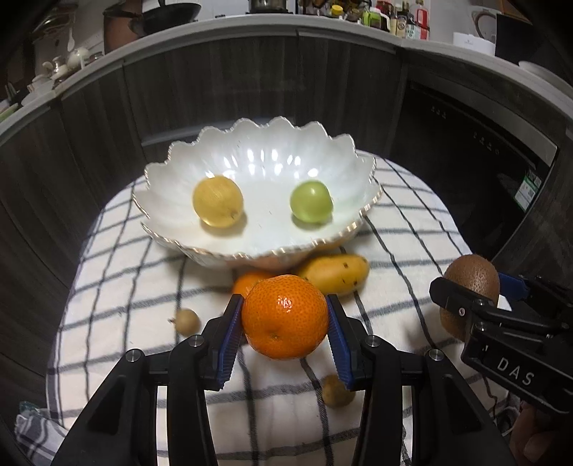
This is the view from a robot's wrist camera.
### Find the depth of the point at (x=436, y=184).
around 22.1 in

### how much further back is the point at (x=111, y=197) compared to the point at (x=438, y=127)
around 12.8 in

### How far does the camera sit from the point at (x=260, y=259)?
around 6.3 in

### What's the camera-distance offset of the point at (x=253, y=159) beyond the point at (x=292, y=325)?
around 9.9 in

### Could you work out the distance between the point at (x=253, y=159) and the point at (x=438, y=127)?
around 22.9 in

### What's the as-the-crow-flies distance from the point at (x=111, y=197) to the point at (x=198, y=221)?
around 36.6 in

### At what distance from the camera does the point at (x=198, y=221) appear?
around 10.2 in

